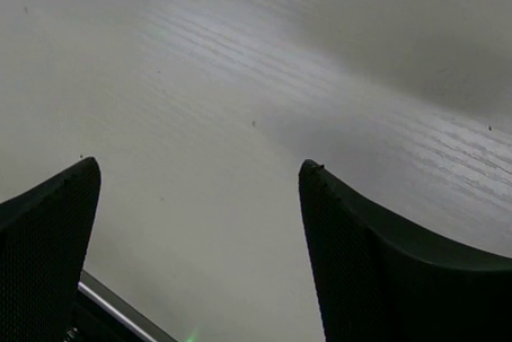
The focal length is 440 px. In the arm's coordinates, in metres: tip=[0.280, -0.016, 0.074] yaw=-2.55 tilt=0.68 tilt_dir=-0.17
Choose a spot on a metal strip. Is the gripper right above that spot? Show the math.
Metal strip: pixel (151, 334)
Spot straight below the gripper: (275, 103)
Gap right in the picture ≈ -0.088 m
Gap up in the picture ≈ -0.207 m
Picture right, in the arm's axes = (cos(yaw), sin(yaw)) = (cos(-2.55), sin(-2.55)) = (-0.830, -0.558)
Picture up, in the arm's axes = (-sin(yaw), cos(yaw)) = (0.558, -0.830)
Move = gap right × picture right + gap up × picture up = -0.088 × (-0.830, -0.558) + (-0.207) × (0.558, -0.830) = (-0.042, 0.221) m
Target = tip + move = (0.280, -0.016) + (-0.042, 0.221) = (0.238, 0.205) m
Distance to move = √((-0.042)² + 0.221²) = 0.225 m
Lined up (within 0.02 m)? 0.225 ≥ 0.02, so no
